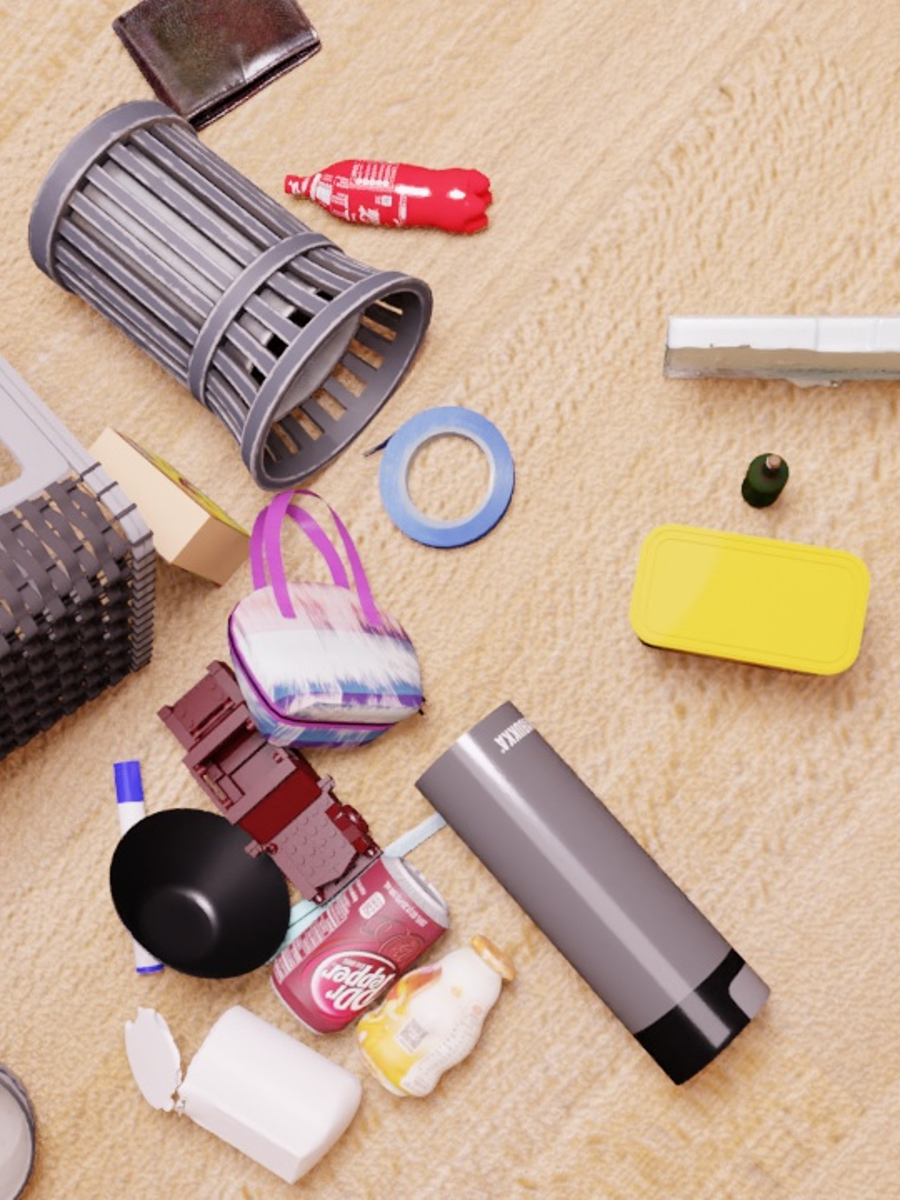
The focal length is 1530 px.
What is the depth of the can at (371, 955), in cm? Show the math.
Opposite edges: (292, 1012), (426, 879)
Physical size across the line of sight ≈ 12.1 cm
Apparent size = √((426 − 292)² + (1012 − 879)²) = 189 px
Depth = focal length × physical size ÷ apparent size = 1530 × 12.1 ÷ 189 = 98.0 cm
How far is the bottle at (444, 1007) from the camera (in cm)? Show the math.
Opposite edges: (500, 952), (377, 1078)
Physical size across the line of sight ≈ 11.1 cm
Apparent size = √((500 − 377)² + (1078 − 952)²) = 176 px
Depth = focal length × physical size ÷ apparent size = 1530 × 11.1 ÷ 176 = 96.5 cm
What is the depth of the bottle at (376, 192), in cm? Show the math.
Opposite edges: (284, 186), (491, 202)
Physical size across the line of sight ≈ 14.1 cm
Apparent size = √((491 − 284)² + (202 − 186)²) = 208 px
Depth = focal length × physical size ÷ apparent size = 1530 × 14.1 ÷ 208 = 103.7 cm
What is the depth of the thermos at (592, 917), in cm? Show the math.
Opposite edges: (458, 738), (730, 1043)
Physical size across the line of sight ≈ 25.3 cm
Apparent size = √((730 − 458)² + (1043 − 738)²) = 409 px
Depth = focal length × physical size ÷ apparent size = 1530 × 25.3 ÷ 409 = 94.6 cm
